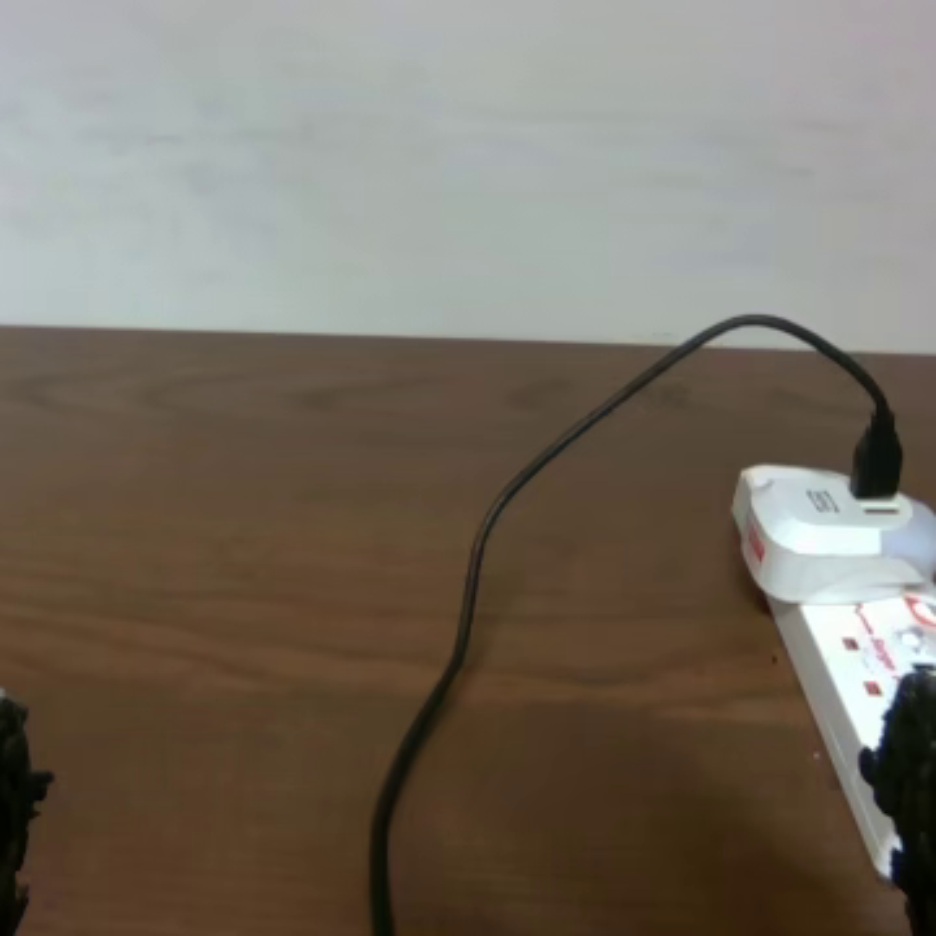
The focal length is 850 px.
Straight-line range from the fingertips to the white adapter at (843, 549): 0.269 meters.
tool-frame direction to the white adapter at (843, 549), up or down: Down.
